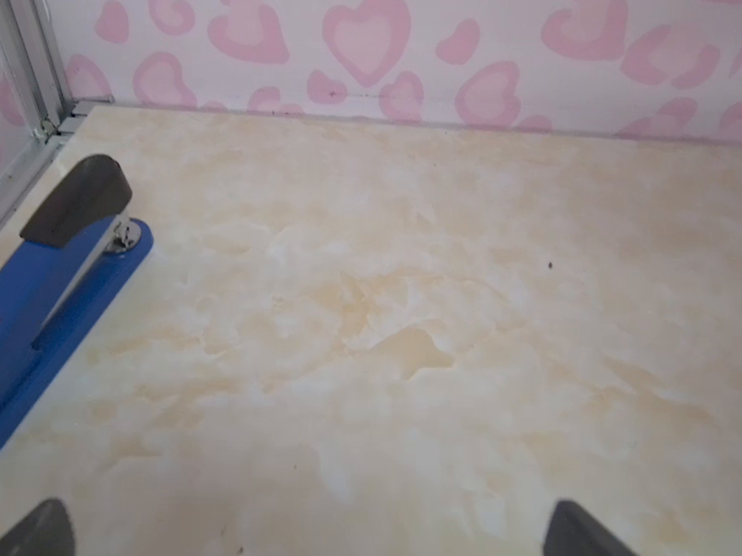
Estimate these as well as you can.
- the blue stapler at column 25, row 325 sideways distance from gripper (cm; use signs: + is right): -13.3
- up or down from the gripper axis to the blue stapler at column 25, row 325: down
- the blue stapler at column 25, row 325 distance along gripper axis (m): 0.131
